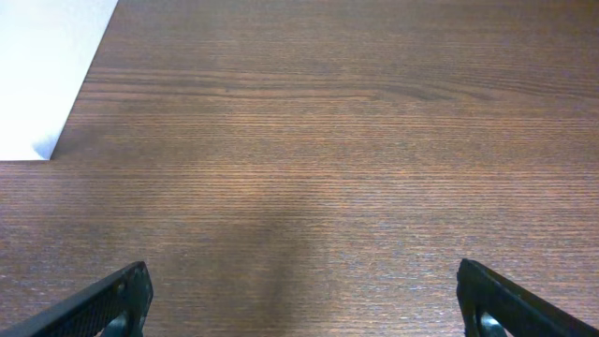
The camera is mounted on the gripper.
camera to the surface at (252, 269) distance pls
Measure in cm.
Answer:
Approximately 18.0 centimeters
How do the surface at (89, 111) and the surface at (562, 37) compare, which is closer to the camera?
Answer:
The surface at (89, 111)
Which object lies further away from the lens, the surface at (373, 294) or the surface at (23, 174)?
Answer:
The surface at (23, 174)
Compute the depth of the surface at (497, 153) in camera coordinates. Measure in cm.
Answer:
Approximately 22.6 centimeters
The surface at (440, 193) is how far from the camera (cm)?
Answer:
Approximately 20.8 centimeters
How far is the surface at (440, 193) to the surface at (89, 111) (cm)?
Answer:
Approximately 26.7 centimeters
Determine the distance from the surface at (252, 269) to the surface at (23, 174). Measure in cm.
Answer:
Approximately 17.1 centimeters
